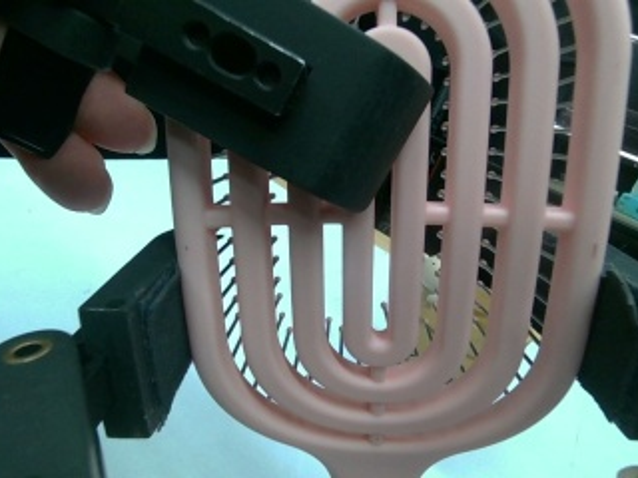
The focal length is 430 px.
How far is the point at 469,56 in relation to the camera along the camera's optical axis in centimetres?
6.7

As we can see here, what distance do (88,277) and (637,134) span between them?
163.0cm

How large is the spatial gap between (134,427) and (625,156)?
5.539ft

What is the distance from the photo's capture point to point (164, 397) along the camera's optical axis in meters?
0.069

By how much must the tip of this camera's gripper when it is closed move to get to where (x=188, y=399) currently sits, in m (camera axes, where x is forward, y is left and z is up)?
(0.126, 0.085, -0.079)

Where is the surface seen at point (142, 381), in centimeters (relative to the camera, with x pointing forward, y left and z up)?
(6.3, 2.5, -2.1)

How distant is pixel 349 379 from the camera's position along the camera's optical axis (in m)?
0.076

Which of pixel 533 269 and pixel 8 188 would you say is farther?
pixel 8 188

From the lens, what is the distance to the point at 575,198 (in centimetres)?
7.1

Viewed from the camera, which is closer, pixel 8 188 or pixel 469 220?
pixel 469 220

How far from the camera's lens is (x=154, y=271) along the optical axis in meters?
0.069

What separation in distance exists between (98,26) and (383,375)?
0.239 feet

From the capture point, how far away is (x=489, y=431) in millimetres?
76

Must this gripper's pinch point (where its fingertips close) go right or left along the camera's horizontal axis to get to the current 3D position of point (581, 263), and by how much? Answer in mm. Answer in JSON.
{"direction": "right", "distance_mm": 30}

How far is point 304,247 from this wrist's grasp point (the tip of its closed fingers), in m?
0.041

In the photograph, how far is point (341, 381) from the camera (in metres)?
0.076

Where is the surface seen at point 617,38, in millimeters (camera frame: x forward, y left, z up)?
(62, -44, 30)

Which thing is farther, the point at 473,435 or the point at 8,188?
the point at 8,188

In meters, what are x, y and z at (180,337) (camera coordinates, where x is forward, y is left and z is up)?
(0.074, 0.023, -0.017)

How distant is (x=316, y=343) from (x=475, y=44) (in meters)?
0.056

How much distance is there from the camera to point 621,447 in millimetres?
321

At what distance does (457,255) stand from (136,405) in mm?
55

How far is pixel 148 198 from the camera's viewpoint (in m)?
0.438

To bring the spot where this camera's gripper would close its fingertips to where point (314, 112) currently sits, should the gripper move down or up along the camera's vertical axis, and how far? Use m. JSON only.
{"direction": "up", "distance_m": 0.026}

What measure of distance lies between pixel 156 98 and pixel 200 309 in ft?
0.112
